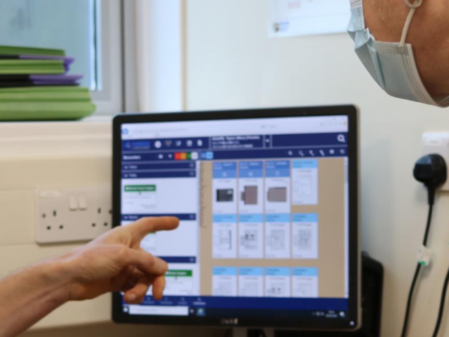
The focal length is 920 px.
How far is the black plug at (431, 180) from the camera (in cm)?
162.5
